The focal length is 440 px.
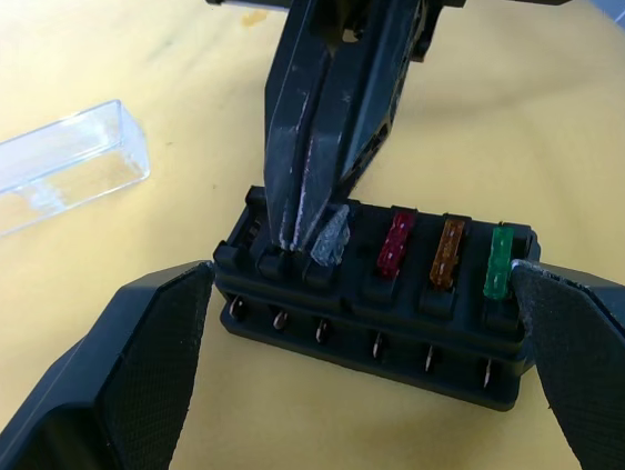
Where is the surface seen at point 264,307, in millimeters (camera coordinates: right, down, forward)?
(-15, 22, 135)

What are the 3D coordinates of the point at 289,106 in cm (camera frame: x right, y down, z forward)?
(-0.6, -3.1, 10.5)

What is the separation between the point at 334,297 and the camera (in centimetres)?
11.5

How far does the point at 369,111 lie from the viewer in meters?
0.10

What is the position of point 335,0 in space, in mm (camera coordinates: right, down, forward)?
(6, -59, 111)

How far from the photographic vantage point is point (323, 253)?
0.377 ft

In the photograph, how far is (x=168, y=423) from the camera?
0.08 m

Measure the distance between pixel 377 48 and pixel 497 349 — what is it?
0.08 m

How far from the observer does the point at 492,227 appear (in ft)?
0.39

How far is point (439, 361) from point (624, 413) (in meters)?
0.06

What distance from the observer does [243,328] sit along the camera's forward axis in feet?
0.45

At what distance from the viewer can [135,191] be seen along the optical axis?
198mm

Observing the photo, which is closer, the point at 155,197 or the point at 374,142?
the point at 374,142

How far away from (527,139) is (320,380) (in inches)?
5.08

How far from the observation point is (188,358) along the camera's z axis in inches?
3.43

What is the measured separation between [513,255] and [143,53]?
0.26 m

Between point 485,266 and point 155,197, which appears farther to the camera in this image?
point 155,197

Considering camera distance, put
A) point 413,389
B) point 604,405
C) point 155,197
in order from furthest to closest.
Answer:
point 155,197 > point 413,389 > point 604,405

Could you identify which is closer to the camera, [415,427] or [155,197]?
[415,427]

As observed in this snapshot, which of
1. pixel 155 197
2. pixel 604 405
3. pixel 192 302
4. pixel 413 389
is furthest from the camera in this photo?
pixel 155 197

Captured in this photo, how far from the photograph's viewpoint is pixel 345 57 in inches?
4.07

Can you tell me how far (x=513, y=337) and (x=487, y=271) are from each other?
0.02 meters

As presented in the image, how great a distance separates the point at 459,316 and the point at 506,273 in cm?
1.6
